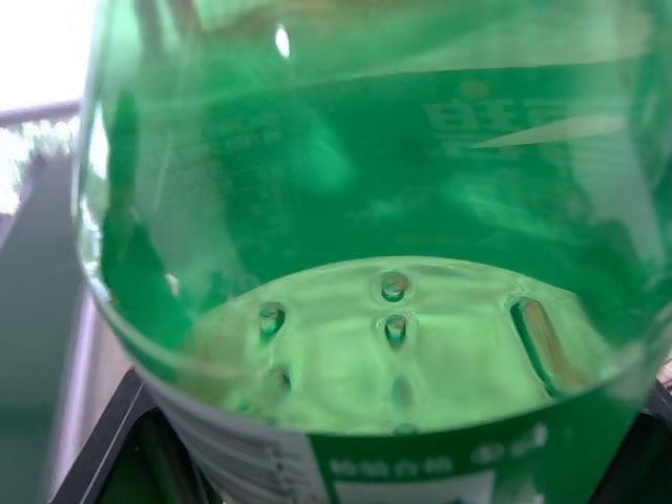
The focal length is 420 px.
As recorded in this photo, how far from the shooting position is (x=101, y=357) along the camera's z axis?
10.03 inches

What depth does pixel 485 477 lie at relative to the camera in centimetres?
14.7

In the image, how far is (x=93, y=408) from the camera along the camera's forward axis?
22.2 centimetres

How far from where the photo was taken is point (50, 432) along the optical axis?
207mm

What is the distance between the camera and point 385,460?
0.132 metres

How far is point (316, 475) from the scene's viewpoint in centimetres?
14.2

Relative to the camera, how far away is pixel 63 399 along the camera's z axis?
0.749 ft
